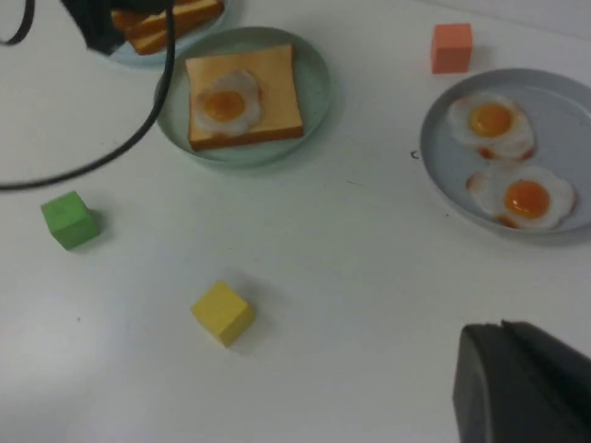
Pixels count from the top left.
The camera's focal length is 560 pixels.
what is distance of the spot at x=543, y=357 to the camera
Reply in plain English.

9.6 cm.

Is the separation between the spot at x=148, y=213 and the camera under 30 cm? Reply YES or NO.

NO

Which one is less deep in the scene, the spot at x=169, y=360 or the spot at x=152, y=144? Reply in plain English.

Pretty sure it's the spot at x=169, y=360.

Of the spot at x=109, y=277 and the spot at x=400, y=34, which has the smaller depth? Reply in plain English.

The spot at x=109, y=277, I think.

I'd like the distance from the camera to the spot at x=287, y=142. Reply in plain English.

It's about 56.1 cm away.

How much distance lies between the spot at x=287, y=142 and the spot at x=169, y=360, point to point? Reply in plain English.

Approximately 24.0 cm.

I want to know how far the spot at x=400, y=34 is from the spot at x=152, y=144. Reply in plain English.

Around 29.9 cm, point to point.

